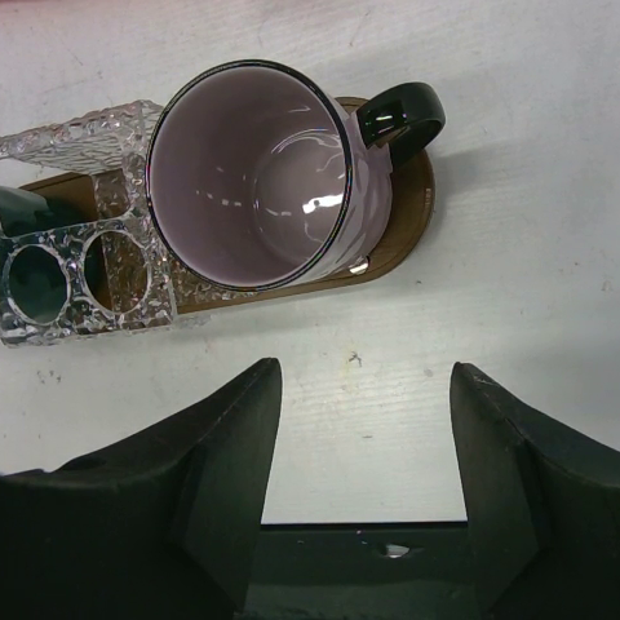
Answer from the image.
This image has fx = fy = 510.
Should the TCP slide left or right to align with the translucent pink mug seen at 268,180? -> Left
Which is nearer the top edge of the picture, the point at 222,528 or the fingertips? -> The fingertips
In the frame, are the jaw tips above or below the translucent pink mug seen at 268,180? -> Below
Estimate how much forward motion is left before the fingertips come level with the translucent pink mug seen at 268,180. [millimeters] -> 144 mm
